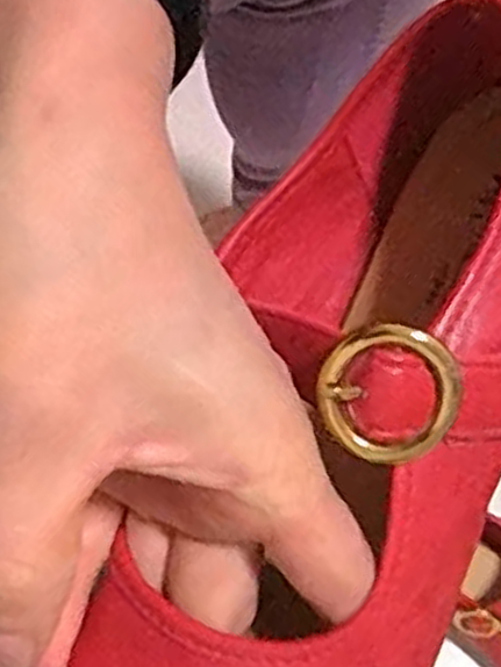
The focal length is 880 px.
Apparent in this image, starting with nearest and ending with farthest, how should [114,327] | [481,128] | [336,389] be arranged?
[114,327] < [336,389] < [481,128]

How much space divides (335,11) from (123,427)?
0.280 metres

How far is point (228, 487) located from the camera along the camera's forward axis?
0.177m

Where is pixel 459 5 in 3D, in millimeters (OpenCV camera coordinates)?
(51, -79, 212)

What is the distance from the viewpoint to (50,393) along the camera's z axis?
0.159 metres

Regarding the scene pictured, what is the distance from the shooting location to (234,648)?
0.678 ft

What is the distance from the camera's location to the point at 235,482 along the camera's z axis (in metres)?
0.176

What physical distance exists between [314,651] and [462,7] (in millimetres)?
157

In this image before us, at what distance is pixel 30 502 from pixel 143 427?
2.5 cm

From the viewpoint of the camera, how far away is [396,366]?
189mm

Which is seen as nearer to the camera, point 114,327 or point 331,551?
point 114,327

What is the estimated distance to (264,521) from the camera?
7.23 inches

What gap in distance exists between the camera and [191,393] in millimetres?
169

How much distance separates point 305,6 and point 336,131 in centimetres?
17.0

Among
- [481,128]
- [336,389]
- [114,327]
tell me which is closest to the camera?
[114,327]

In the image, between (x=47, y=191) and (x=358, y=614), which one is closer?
(x=47, y=191)

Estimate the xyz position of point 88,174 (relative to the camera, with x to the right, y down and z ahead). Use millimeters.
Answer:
(-30, -30, 171)

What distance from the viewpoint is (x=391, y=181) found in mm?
268

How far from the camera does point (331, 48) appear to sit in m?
0.415

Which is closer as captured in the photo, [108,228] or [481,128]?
[108,228]

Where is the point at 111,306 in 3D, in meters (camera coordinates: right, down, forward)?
(-0.026, -0.005, 0.166)

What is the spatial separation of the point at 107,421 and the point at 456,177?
0.447 feet

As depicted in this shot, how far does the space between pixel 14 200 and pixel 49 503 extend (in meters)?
0.056
